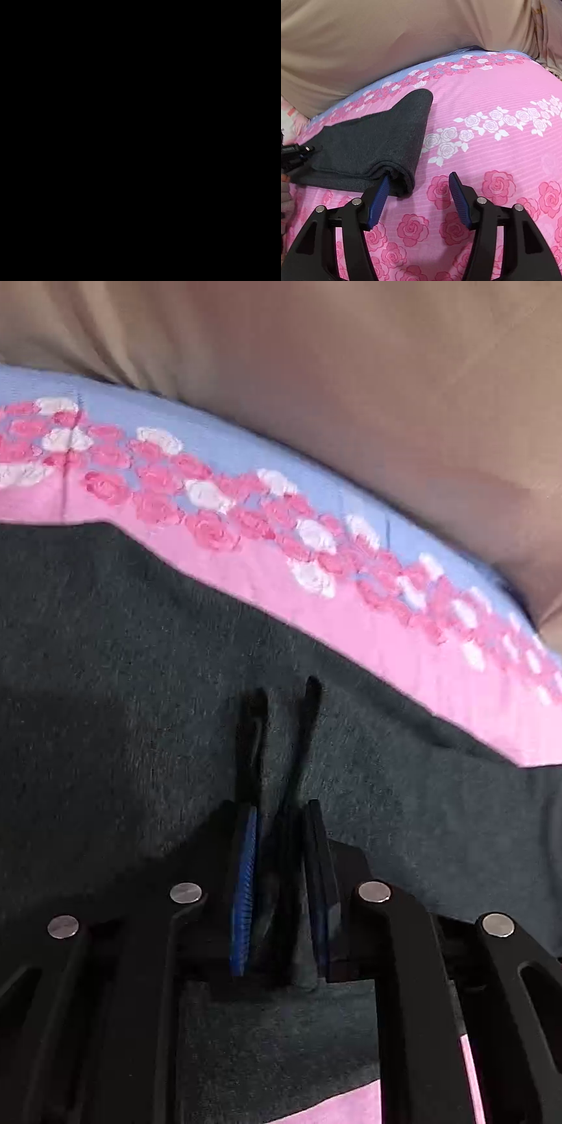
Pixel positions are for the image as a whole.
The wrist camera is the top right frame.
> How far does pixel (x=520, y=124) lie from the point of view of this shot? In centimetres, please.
14.8 cm
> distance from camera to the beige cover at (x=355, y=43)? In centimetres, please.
31.4 cm
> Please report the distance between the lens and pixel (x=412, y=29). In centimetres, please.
31.2 cm
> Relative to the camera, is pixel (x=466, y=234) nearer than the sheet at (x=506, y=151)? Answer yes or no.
yes
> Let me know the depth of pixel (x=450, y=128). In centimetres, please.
18.8 cm
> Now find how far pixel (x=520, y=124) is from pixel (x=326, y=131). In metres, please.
0.454 m
